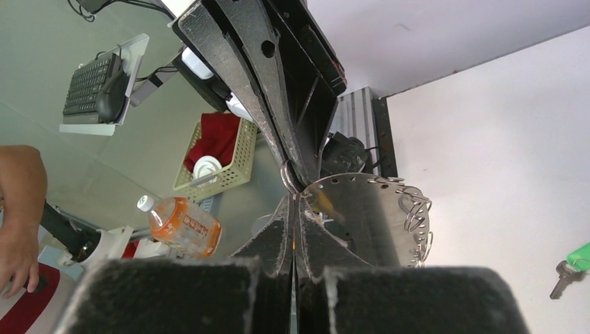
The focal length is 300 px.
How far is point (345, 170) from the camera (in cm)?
48.2
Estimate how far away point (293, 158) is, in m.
0.161
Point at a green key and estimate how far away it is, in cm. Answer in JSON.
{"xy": [576, 261], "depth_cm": 36.6}
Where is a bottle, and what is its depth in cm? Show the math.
Pixel: (185, 227)
Edge pixels: (137, 201), (217, 242)
Apparent span = sqrt((217 - 137)^2 + (242 - 201)^2) = 90 px
Real span ≈ 19.8 cm
Depth = focal length * real span / apparent span = 300 * 19.8 / 90 = 66.0 cm
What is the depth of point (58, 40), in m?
1.007
